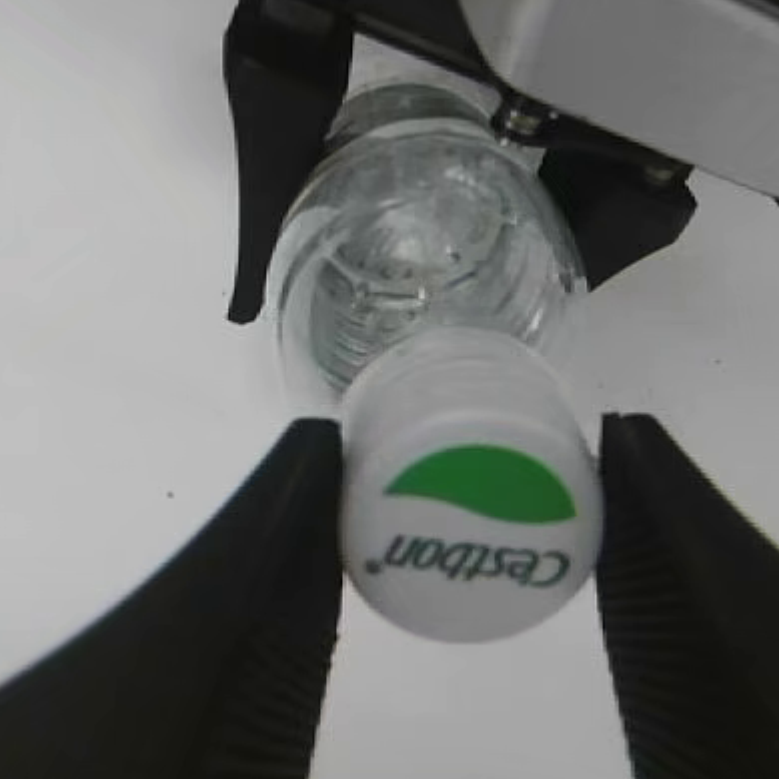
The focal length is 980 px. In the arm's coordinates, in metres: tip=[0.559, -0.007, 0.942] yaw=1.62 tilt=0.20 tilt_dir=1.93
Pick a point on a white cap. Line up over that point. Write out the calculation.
White cap: at (471, 507)
Going straight down, the gripper lands at: (474, 493)
Offset right in the picture: about -0.003 m
Offset up in the picture: about 0.006 m
Picture right, in the arm's axes = (cos(yaw), sin(yaw)) = (cos(1.62), sin(1.62)) = (-0.049, 0.999)
Picture up, in the arm's axes = (-sin(yaw), cos(yaw)) = (-0.999, -0.049)
Move = offset right * picture right + offset up * picture up = -0.003 * (-0.049, 0.999) + 0.006 * (-0.999, -0.049) = (-0.006, -0.003) m
New position = tip + move = (0.559, -0.007) + (-0.006, -0.003) = (0.553, -0.010) m
Distance to move = sqrt((-0.006)^2 + (-0.003)^2) = 0.007 m
Already lined up (within 0.02 m)? 0.007 < 0.02, so yes
